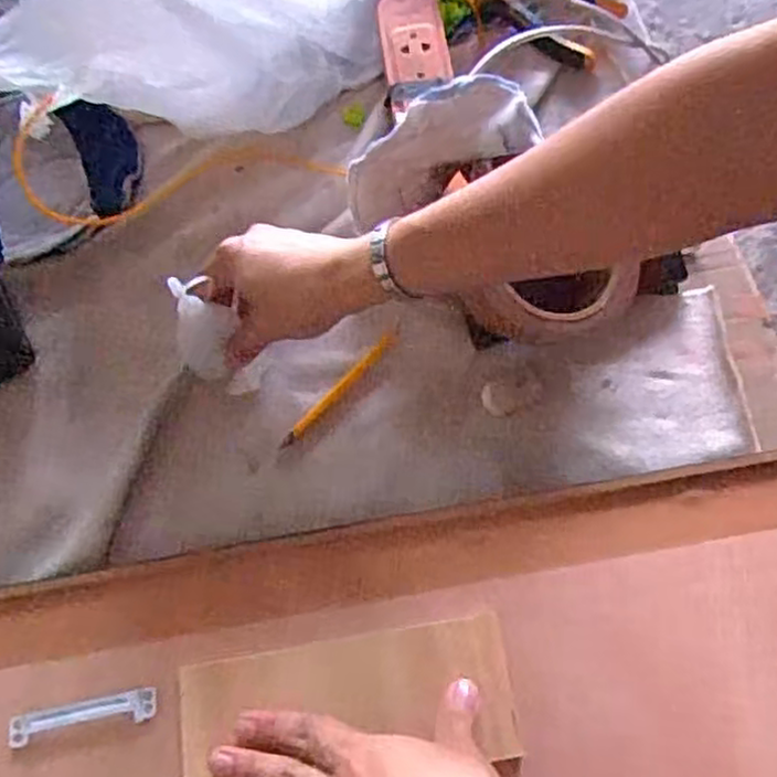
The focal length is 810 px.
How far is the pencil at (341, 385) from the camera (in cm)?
55.4
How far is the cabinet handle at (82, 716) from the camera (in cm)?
45.7
